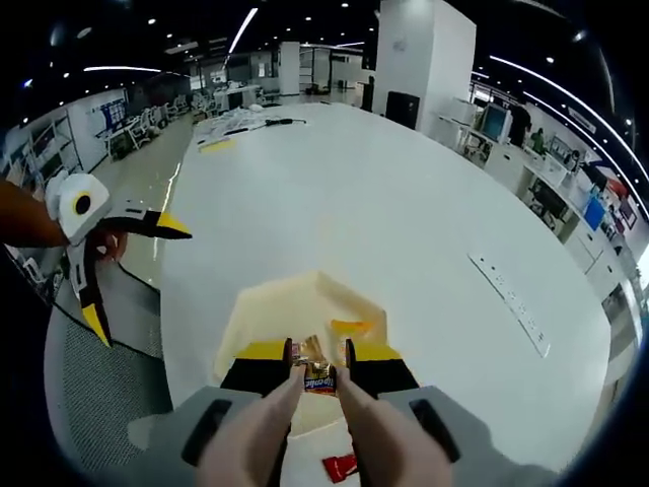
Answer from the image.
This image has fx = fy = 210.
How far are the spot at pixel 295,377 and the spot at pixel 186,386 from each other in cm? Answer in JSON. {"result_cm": 25.0}
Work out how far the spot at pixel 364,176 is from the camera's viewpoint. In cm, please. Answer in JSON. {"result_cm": 56.5}
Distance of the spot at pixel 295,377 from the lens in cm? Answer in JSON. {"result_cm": 7.1}
